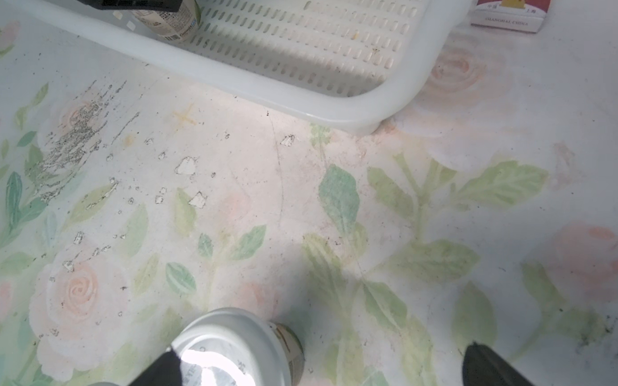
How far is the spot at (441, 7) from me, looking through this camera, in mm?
134
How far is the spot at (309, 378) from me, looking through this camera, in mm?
210
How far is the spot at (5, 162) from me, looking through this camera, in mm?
354
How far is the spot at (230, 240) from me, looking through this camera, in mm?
251
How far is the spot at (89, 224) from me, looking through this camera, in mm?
297
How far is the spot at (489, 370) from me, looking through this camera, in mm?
80
